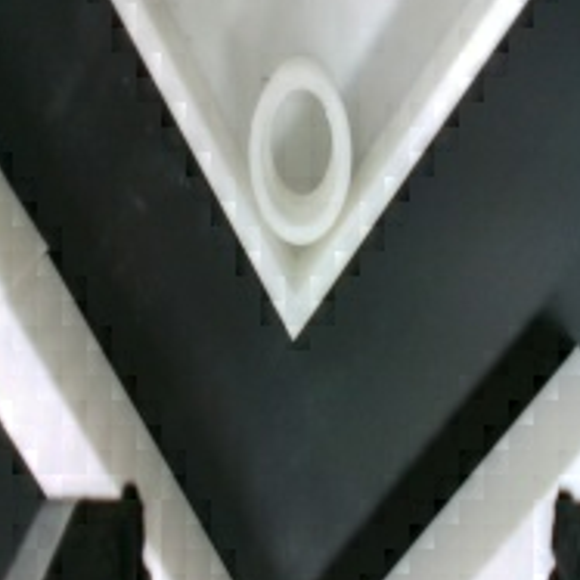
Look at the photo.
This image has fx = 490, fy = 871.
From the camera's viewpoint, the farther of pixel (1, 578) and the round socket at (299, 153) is pixel (1, 578).
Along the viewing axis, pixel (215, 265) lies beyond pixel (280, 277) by 3.9 cm.
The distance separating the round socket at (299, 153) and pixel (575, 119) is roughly 10.5 cm.
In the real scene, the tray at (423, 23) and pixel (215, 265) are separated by 9.3 cm, point to point.
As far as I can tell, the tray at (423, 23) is 17.4 cm from the camera.
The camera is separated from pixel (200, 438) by 20.4 cm.
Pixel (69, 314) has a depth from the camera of 19.0 cm.
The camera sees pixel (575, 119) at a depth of 18.0 cm.
